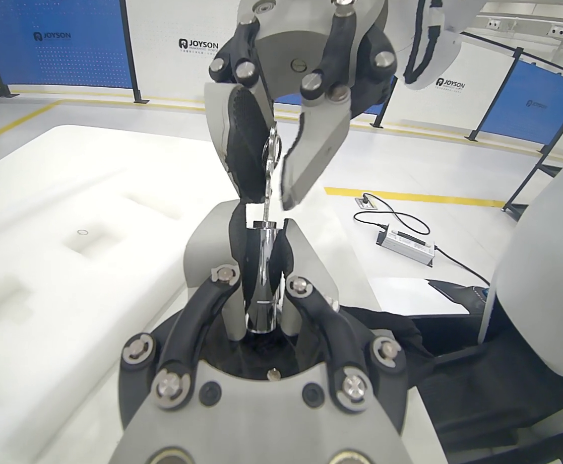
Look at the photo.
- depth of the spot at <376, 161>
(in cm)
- 226.1 cm
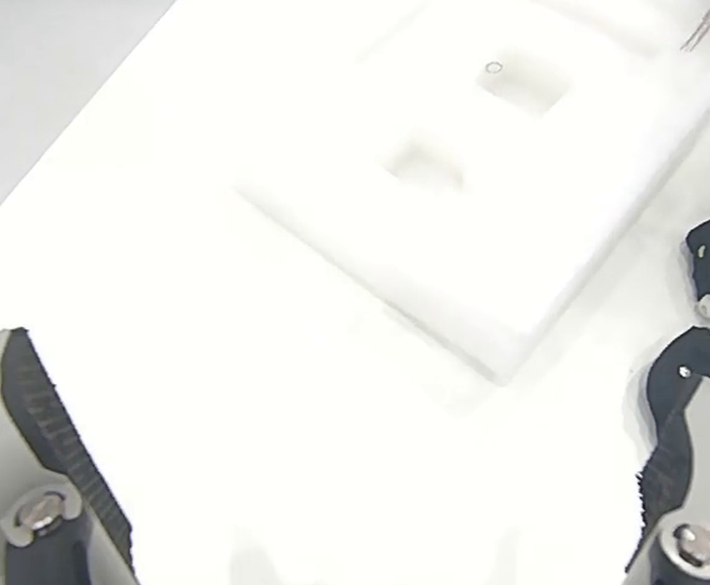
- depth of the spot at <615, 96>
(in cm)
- 39.1 cm
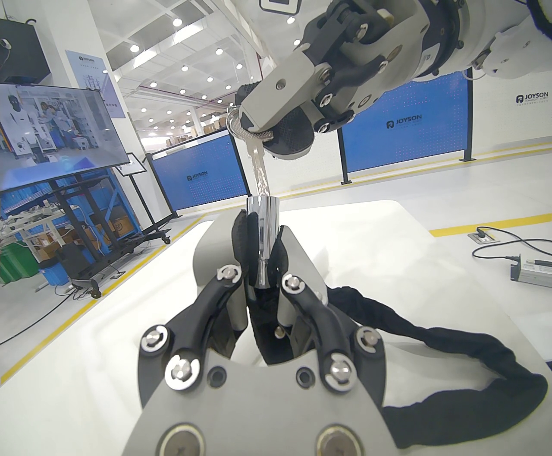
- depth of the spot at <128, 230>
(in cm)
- 295.4 cm
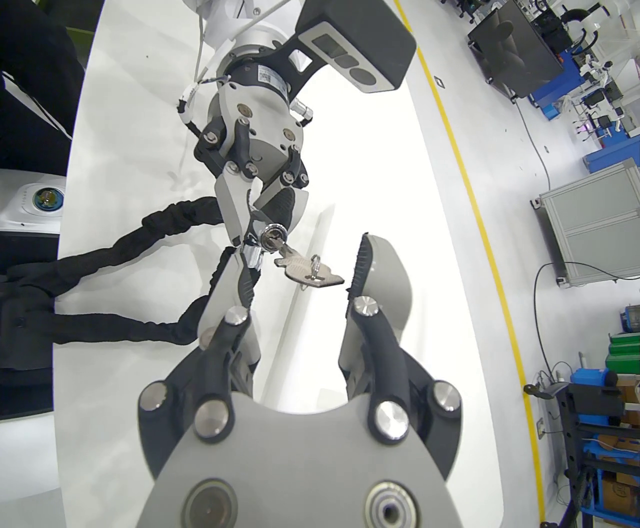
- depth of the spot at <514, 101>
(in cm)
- 303.8 cm
